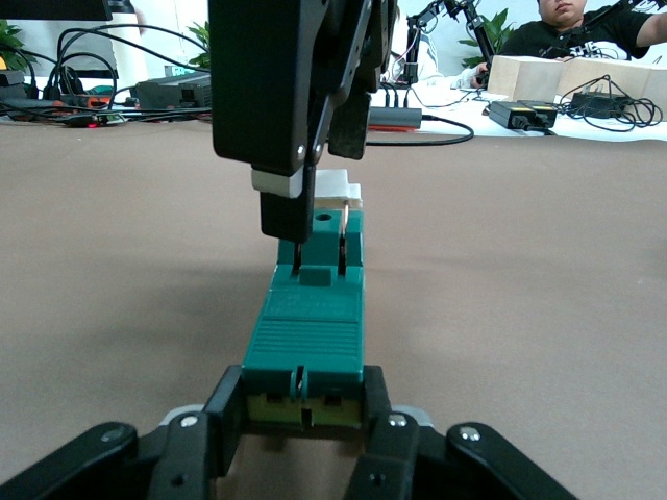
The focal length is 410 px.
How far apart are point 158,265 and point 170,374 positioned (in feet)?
0.338

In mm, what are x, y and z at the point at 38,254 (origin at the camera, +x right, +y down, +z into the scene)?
(-200, 0, 268)

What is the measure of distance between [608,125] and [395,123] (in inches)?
15.03

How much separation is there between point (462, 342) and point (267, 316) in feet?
0.318

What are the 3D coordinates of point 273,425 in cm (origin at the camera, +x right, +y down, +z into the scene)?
(-2.4, 6.4, 15.2)

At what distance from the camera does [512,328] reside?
0.207 meters

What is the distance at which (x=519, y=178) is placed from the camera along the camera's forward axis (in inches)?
16.60

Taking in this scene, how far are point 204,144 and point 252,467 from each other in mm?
470

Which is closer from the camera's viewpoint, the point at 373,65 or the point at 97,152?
the point at 373,65

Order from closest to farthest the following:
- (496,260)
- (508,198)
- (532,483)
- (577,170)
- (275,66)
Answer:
(532,483), (275,66), (496,260), (508,198), (577,170)

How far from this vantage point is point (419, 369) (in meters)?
0.181

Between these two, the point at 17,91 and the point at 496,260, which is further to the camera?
the point at 17,91

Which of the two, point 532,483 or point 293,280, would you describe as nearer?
point 532,483

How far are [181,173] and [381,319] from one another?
1.005 ft

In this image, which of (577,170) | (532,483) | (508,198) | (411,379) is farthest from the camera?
(577,170)

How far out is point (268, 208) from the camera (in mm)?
162

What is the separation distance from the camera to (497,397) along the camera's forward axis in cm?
16.7

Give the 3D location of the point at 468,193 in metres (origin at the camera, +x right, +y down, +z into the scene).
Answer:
(0.125, -0.058, 0.382)

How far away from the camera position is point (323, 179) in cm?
22.9

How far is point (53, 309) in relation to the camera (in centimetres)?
21.6

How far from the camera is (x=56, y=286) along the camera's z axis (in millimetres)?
235

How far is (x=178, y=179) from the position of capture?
40.7cm
